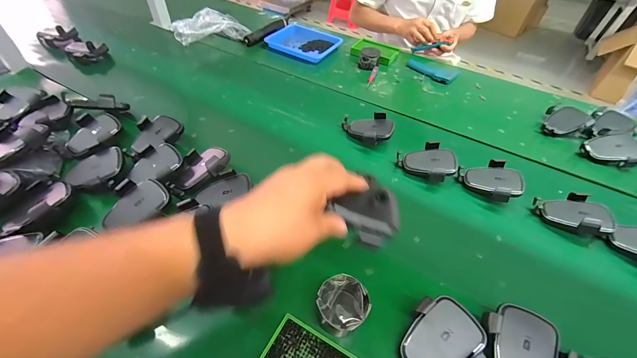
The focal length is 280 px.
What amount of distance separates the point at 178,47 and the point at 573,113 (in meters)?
1.203

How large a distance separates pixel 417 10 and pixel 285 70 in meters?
0.580

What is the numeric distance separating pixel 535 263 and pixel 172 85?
43.74 inches

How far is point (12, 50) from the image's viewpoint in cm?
74.0

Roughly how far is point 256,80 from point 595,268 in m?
0.825

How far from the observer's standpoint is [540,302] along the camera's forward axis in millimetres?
398

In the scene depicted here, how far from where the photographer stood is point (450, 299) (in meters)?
0.366

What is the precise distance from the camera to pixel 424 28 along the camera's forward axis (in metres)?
0.952

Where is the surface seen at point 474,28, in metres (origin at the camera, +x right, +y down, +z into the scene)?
(0.631, -0.610, 1.139)

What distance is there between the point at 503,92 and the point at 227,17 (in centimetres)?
95.7

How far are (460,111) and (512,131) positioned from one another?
131mm

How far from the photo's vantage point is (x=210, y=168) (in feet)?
1.607

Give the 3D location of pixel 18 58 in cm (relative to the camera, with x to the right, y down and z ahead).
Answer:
(-81.3, -32.7, 76.2)

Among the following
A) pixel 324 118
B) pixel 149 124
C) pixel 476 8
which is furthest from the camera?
pixel 476 8

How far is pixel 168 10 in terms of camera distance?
39.84 inches

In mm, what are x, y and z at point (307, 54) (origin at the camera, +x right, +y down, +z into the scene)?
(-38, -409, 926)

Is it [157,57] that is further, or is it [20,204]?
[157,57]

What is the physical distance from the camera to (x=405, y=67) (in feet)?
2.924

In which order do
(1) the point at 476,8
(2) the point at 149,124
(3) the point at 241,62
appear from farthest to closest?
(1) the point at 476,8 > (3) the point at 241,62 > (2) the point at 149,124

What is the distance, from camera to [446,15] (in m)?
1.056

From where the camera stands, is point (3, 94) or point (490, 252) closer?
point (490, 252)

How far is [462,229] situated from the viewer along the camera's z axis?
0.510m

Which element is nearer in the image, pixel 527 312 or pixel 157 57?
pixel 527 312
